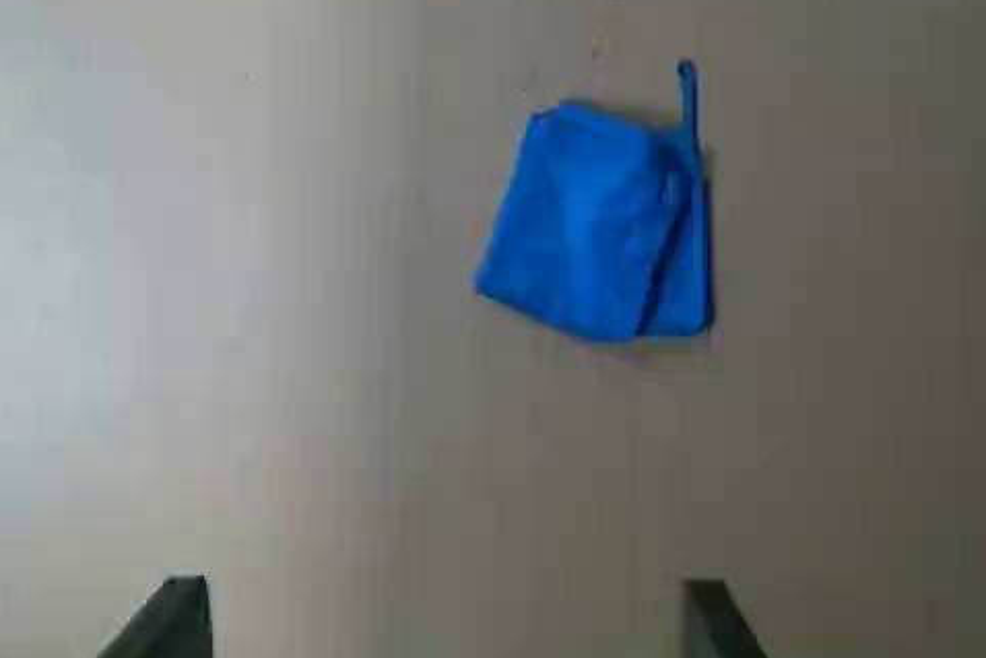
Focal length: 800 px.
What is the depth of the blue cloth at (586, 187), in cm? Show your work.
Actual size ≈ 16.0 cm
Opposite edges: (580, 106), (599, 339)
Size in the image = √((599 − 580)² + (339 − 106)²) = 234 px
Distance from the camera = focal length × actual size ÷ size in the image = 800 × 16.0 ÷ 234 = 54.7 cm
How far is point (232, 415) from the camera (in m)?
0.597
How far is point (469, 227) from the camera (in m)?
0.569
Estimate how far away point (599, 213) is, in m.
0.543
